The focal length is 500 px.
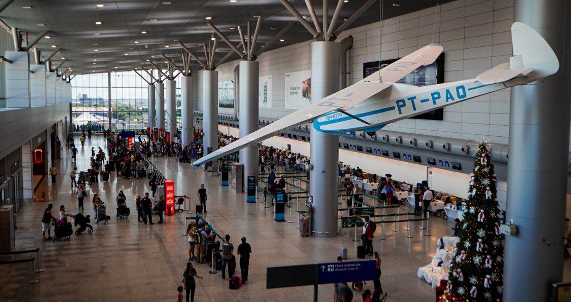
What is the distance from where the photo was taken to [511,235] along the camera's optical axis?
376 inches

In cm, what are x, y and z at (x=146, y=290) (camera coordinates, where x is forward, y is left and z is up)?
(1193, 331, -333)

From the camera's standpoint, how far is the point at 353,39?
29363mm

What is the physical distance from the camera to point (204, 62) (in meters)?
53.3

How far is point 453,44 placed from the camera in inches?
845

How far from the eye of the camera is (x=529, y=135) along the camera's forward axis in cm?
918

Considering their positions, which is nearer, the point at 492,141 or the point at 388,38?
the point at 492,141

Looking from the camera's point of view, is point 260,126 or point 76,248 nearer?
point 76,248

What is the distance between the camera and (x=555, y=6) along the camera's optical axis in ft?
29.0

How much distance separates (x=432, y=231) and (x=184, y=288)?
33.1 feet

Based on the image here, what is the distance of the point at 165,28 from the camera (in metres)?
26.7

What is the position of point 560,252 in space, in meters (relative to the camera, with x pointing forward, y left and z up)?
(9.38, -5.16, -1.91)

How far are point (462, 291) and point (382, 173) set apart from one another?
1785 cm

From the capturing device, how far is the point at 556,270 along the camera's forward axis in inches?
370

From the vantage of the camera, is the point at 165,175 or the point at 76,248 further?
the point at 165,175

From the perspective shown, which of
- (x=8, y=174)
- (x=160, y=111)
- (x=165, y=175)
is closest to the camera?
(x=8, y=174)

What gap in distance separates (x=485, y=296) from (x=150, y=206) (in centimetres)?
1281

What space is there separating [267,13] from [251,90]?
4.14 metres

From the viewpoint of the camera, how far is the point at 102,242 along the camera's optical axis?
1645 cm

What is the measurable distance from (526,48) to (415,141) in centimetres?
1574

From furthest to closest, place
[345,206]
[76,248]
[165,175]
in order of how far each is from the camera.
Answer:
[165,175]
[345,206]
[76,248]

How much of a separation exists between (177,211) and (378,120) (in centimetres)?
1358

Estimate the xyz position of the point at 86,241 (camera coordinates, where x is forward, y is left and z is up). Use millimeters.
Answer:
(16529, 6575, -3010)
